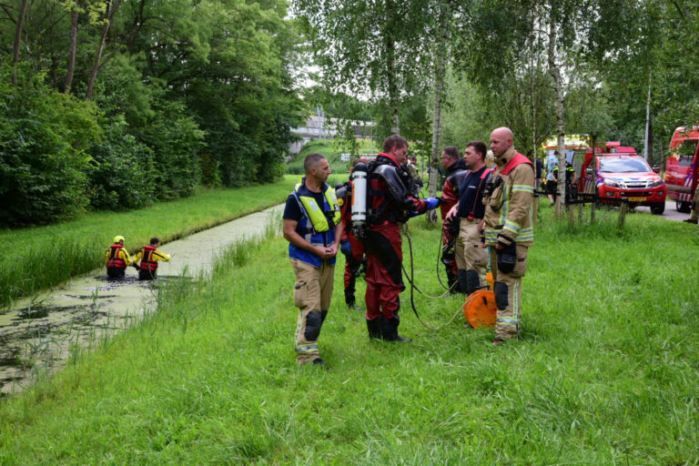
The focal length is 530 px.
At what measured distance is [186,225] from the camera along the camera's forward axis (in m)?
17.5

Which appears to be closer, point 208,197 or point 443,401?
point 443,401

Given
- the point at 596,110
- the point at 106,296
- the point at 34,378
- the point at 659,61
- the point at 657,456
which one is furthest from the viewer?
the point at 596,110

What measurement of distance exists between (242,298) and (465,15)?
969 centimetres

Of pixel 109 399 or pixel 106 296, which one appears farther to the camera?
pixel 106 296

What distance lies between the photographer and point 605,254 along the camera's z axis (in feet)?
30.3

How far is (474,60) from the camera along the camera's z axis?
14.7 m

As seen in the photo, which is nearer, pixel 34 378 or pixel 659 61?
pixel 34 378

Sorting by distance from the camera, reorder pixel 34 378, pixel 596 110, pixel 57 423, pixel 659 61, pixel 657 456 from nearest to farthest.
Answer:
pixel 657 456 < pixel 57 423 < pixel 34 378 < pixel 659 61 < pixel 596 110

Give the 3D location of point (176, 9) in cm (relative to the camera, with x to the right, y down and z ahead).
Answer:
(-797, -1027, 2447)

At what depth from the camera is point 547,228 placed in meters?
12.6

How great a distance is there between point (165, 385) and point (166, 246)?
1072 centimetres

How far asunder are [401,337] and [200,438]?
243 centimetres

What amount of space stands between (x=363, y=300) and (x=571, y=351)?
10.8ft

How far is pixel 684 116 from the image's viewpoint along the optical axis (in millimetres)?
11898

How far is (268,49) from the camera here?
3022 centimetres

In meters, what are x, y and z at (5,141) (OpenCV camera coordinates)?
(-8.95, -2.38, 13.86)

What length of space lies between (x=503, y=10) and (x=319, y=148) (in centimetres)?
6085

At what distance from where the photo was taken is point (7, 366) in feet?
20.4

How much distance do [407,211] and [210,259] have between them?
841 cm

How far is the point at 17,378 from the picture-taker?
19.3 feet

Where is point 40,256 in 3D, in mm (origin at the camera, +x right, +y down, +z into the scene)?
(-5947, 447, 10242)

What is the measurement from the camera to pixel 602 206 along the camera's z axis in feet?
58.9
